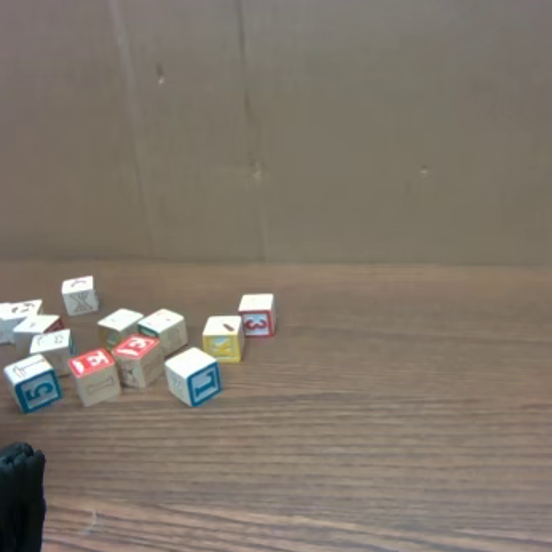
end effector to the lettered cube located at [136, 351] axial (cm): 28.9
jaw tips to the A-lettered cube located at [29, 374] forward along the tool axis (cm): 26.2
the A-lettered cube located at [29, 374] sideways distance from gripper (cm): left by 22.7
the lettered cube located at [136, 351] horizontal offset from tool tip (cm): left by 15.1
the animal cube located at [192, 367] left-right relation to gripper: left
